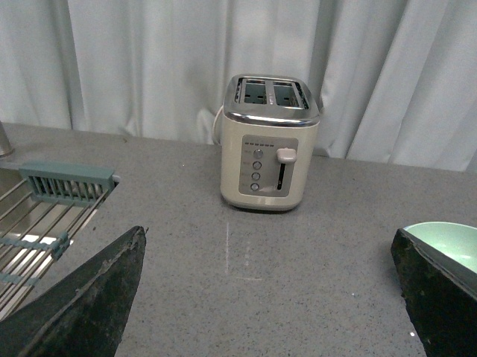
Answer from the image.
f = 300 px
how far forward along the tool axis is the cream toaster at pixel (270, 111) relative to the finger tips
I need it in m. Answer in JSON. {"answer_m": 0.359}
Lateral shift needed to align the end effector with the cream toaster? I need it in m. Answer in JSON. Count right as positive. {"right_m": 0.039}
